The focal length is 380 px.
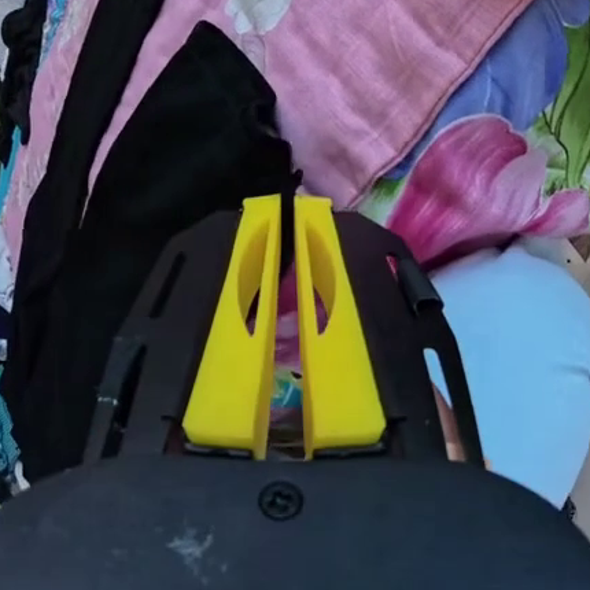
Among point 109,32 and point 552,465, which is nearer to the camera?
point 552,465

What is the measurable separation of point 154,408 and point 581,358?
18.7cm

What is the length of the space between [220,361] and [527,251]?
0.633ft

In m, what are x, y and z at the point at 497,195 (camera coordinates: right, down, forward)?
(0.098, -0.044, 0.167)

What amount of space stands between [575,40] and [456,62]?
57 millimetres

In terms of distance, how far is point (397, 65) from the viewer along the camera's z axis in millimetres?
153

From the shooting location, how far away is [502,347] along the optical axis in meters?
0.17

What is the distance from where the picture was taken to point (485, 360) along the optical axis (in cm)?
16.8

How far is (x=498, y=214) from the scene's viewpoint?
16.9cm

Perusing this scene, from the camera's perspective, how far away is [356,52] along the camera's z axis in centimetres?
16.4

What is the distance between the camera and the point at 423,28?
0.14 m

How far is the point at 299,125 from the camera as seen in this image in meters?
0.19

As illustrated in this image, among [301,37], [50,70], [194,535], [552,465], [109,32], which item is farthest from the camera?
[50,70]

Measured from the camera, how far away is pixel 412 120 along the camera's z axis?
159 mm

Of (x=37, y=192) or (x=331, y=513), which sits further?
(x=37, y=192)

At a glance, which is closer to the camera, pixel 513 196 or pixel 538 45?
pixel 538 45

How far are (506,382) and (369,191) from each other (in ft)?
0.37

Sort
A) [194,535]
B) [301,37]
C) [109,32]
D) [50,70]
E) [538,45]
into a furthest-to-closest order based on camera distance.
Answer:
[50,70] → [109,32] → [301,37] → [538,45] → [194,535]

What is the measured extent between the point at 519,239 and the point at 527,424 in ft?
0.32

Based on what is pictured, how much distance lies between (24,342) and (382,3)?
2.450 ft

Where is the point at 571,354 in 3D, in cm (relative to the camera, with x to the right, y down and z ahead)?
(13.2, 3.6, 16.1)

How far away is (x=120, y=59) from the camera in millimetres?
343

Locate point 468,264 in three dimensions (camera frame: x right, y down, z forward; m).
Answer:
(0.093, -0.013, 0.195)
